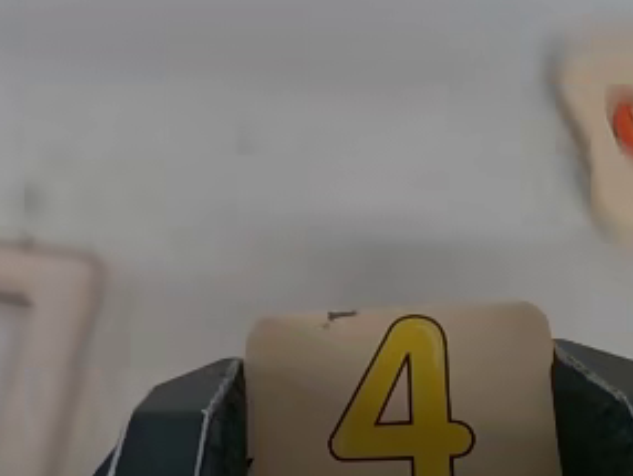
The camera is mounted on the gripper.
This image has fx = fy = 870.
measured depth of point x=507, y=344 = 9.5 cm
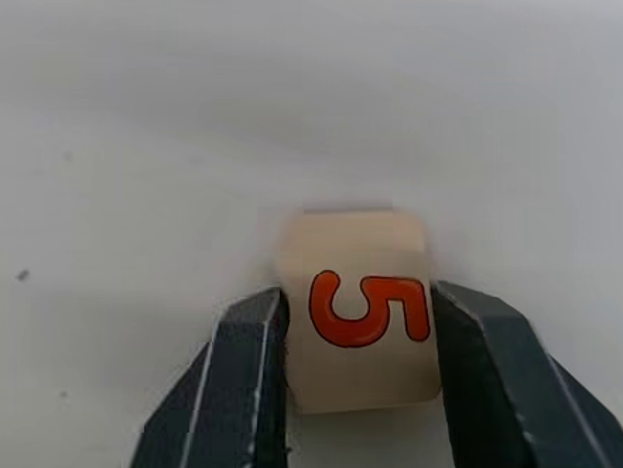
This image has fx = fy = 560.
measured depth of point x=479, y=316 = 7.9 cm
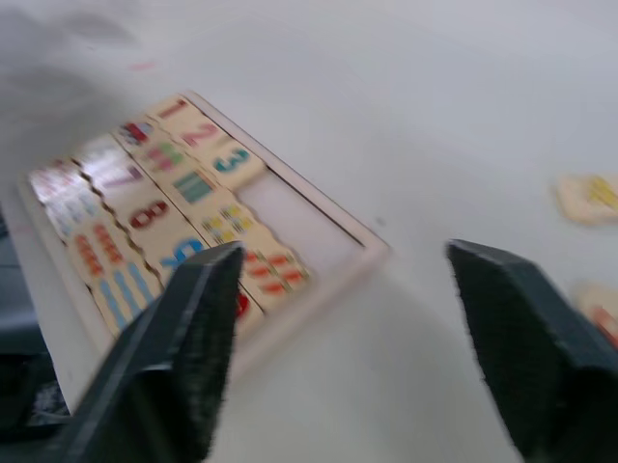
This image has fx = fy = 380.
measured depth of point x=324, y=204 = 20.2 cm
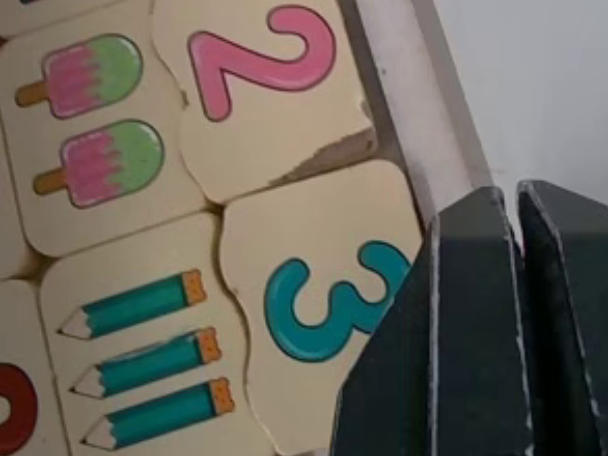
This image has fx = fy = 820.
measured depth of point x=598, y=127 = 11.3 cm
